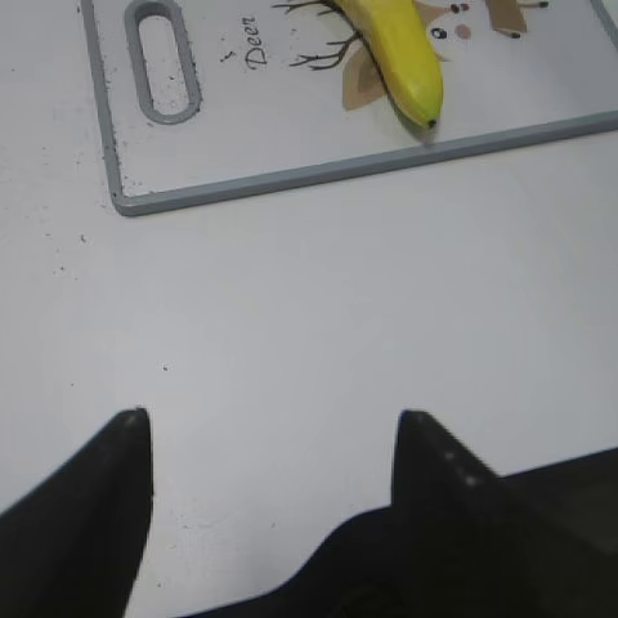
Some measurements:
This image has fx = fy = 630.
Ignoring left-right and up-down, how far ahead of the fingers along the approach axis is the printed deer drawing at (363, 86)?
33.9 centimeters.
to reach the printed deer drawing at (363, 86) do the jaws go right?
Yep.
